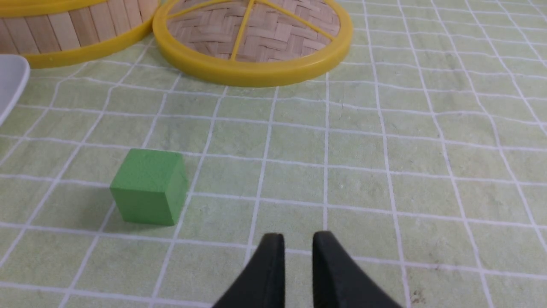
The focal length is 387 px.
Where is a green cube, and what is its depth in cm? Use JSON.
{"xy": [149, 185], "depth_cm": 23.4}
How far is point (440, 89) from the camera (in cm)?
38.5
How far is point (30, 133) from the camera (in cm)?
31.4
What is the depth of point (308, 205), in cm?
27.3
